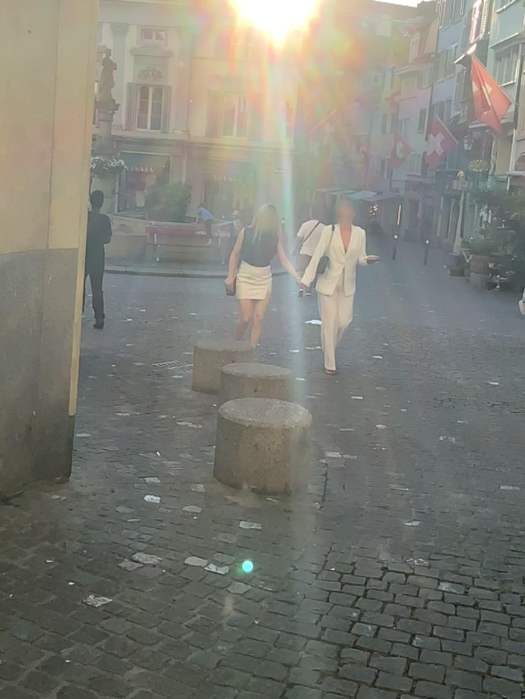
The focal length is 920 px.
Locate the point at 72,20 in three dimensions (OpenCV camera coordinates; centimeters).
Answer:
(-84, -146, 397)

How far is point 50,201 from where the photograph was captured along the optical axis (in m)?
4.10

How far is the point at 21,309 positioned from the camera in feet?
13.1

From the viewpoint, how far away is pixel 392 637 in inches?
123

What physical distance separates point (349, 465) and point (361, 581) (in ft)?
4.91

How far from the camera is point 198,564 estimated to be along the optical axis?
355cm

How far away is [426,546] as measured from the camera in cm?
400

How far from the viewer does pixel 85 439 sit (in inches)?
193

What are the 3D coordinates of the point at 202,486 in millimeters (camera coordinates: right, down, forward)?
(-285, 645, 4435)

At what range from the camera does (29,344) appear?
4.10 meters

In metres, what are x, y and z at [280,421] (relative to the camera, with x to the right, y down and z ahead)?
(0.09, 0.36, 4.66)

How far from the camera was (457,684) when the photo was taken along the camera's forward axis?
2.86 meters

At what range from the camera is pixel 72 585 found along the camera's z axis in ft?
10.5
